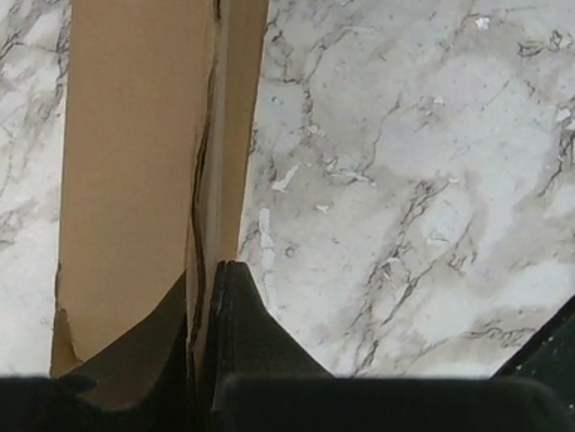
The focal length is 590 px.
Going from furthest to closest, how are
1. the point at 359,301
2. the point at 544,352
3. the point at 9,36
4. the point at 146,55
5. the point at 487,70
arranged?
1. the point at 544,352
2. the point at 359,301
3. the point at 487,70
4. the point at 9,36
5. the point at 146,55

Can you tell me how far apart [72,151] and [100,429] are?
177 millimetres

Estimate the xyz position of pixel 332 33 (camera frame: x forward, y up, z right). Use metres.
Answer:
(0.298, 0.093, 0.023)

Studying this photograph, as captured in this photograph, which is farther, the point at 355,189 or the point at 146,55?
the point at 355,189

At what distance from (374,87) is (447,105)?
41 mm

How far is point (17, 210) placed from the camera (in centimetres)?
30.3

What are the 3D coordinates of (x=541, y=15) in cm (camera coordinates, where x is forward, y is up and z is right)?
(30.8, 10.4, 13.1)

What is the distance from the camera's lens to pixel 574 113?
324 millimetres

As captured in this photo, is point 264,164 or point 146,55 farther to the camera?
point 264,164

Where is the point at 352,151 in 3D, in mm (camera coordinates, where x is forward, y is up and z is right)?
(316, 35, 34)

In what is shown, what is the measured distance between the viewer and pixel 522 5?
306 mm

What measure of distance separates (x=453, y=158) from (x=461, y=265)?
0.06m

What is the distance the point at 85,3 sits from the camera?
18.8 cm

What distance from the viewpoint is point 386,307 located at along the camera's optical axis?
1.123 ft

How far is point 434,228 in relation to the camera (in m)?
0.33

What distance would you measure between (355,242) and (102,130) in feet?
0.56

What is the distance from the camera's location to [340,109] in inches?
12.16

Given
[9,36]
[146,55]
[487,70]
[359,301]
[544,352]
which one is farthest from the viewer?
[544,352]

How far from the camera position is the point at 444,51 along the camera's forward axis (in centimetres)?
30.7

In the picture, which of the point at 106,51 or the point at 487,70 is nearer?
the point at 106,51

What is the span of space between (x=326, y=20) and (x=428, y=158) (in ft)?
0.30

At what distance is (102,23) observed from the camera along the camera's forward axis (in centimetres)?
18.8

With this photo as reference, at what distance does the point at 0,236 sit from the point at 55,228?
3.0 cm
